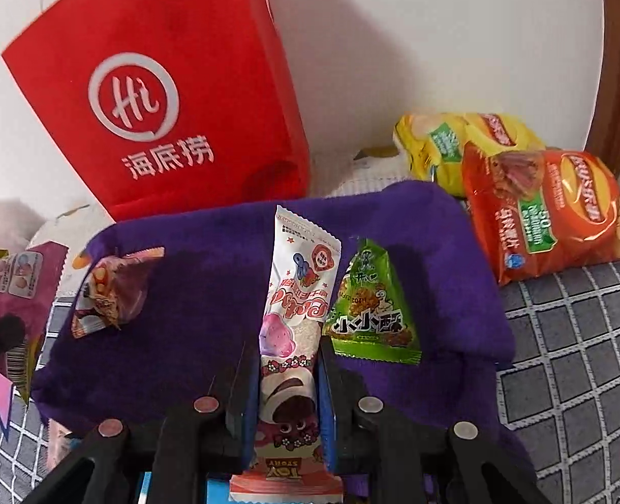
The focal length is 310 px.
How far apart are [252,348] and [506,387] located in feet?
0.557

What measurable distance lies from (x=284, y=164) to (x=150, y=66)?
140 mm

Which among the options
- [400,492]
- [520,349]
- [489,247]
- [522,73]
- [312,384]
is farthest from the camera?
[522,73]

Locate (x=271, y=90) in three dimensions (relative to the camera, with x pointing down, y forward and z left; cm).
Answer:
(-12.0, 20.9, 2.7)

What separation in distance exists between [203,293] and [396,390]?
17.1 centimetres

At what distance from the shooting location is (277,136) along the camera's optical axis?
0.791 ft

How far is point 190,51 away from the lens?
0.576 ft

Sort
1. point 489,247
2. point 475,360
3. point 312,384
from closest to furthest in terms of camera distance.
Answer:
point 312,384
point 475,360
point 489,247

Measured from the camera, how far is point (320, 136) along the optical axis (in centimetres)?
36.2

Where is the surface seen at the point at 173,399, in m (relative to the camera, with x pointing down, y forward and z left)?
(0.107, 0.193, 0.098)

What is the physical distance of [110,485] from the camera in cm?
4.2

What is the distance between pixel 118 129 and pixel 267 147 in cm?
13.4

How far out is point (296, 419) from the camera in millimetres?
94

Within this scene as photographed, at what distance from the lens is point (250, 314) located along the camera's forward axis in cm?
23.2

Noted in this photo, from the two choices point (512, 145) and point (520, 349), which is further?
point (512, 145)

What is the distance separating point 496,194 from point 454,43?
204 millimetres

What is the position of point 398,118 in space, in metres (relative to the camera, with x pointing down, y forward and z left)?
(-0.161, 0.345, -0.109)

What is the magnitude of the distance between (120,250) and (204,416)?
0.881 feet

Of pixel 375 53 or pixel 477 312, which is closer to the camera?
pixel 477 312

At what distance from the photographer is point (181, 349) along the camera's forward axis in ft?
0.726

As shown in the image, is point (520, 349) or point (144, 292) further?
point (144, 292)

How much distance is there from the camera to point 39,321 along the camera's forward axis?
0.127m

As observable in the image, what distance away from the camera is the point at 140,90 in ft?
0.634
